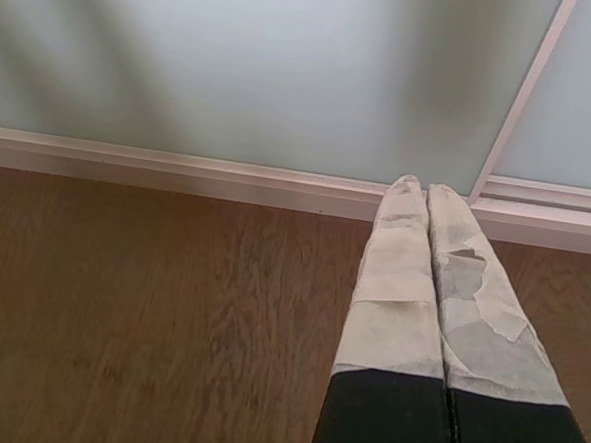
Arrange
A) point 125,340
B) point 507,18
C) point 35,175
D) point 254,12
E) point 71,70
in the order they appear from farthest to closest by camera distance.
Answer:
point 35,175 > point 125,340 > point 71,70 > point 254,12 > point 507,18

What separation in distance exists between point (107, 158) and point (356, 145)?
1.158 feet

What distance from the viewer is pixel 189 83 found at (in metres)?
0.583

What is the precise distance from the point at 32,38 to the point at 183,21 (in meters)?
0.175

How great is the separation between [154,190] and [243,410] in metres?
0.337

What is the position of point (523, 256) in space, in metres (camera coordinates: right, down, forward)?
(0.329, 0.051, 0.712)

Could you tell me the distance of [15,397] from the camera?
67.6 centimetres

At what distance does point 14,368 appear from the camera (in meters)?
0.692

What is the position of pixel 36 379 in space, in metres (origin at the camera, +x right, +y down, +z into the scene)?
(-0.311, 0.193, 0.684)

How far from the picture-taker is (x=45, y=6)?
1.723 feet

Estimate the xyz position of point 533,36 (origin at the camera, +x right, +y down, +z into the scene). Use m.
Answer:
(0.203, -0.158, 0.421)

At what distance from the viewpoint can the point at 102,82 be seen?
616mm

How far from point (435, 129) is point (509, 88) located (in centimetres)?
10.0

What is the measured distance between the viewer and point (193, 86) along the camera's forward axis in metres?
0.587

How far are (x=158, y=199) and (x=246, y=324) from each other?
0.229m

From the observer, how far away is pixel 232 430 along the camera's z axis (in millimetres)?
643

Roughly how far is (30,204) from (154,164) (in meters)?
0.191

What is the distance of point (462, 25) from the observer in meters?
0.433

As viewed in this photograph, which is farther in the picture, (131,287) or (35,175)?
(35,175)

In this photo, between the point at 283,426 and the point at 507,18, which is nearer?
the point at 507,18

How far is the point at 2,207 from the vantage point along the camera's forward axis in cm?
79.2

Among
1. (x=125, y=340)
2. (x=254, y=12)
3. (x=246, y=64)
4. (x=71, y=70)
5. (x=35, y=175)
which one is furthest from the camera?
(x=35, y=175)

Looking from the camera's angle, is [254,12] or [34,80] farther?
[34,80]
